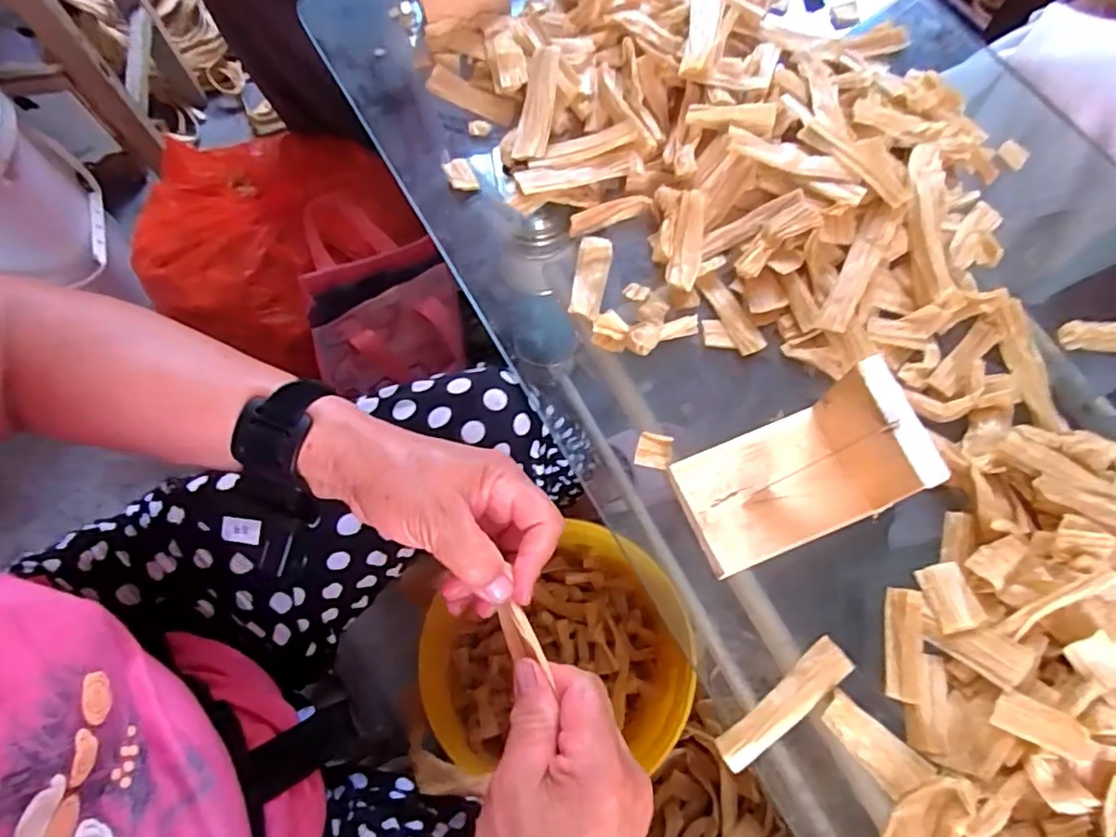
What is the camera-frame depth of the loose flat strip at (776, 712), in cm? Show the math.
Edges: (725, 763), (841, 650)
Real size across the view ≈ 9.5 cm
Size in the image = √((841 - 725)² + (763 - 650)²) = 162 px
Focal length ≈ 620 px
Distance = focal length · real size / size in the image = 620 · 9.5 / 162 = 36.4 cm
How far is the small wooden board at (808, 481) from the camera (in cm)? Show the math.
Edges: (693, 530), (919, 418)
Real size across the view ≈ 14.8 cm
Size in the image = √((919 - 693)² + (530 - 418)²) = 252 px
Distance = focal length · real size / size in the image = 620 · 14.8 / 252 = 36.4 cm
